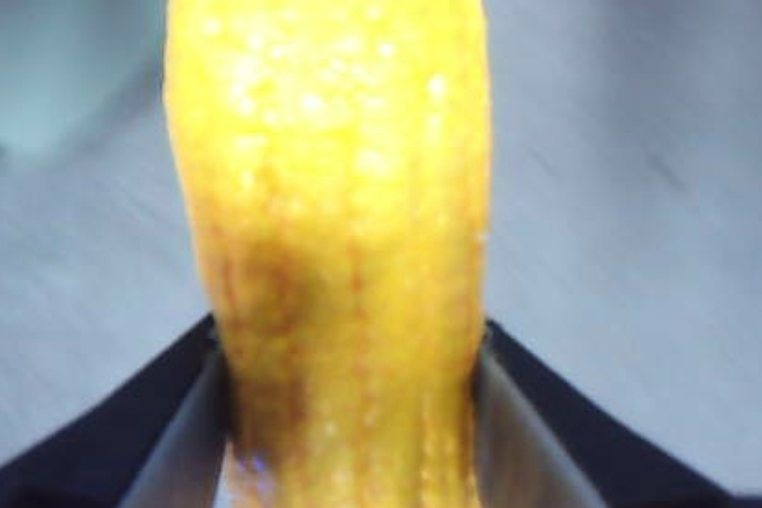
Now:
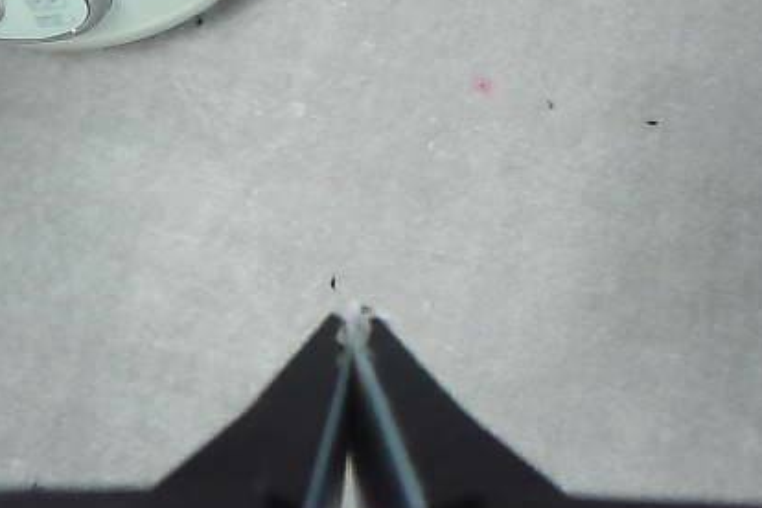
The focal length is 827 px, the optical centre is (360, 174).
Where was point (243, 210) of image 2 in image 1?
hidden
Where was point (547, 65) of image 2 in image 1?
[549, 119]
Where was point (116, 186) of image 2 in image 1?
[72, 319]
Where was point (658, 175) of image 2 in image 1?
[688, 248]
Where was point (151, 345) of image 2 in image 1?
hidden
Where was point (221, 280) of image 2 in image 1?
hidden
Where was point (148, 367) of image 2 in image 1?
out of view
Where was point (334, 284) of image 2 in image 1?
hidden
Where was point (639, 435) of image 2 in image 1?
out of view
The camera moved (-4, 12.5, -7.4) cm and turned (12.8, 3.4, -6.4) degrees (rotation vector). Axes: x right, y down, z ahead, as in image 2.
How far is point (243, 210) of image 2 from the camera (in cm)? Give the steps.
Same point in image 1: hidden, so can't triangulate
Estimated depth ~ 41.9 cm
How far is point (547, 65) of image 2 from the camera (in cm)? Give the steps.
Same point in image 1: (549, 119)
Lens distortion: small
Without the rotation = (549, 119) rotated by (-12.8, -3.4, 6.4) degrees = (495, 323)
Shift in y = 323 - 65 = 258 px
Pixels from centre = 323 - 174 = 149 px
Depth = (focal length * move down - pixels from centre * move ahead) / shift = (827 * 12.5 - 149 * (-7.4)) / 258 = (10337.5 - (-1102.6)) / 258 = 11440.1 / 258 = 44.3 cm
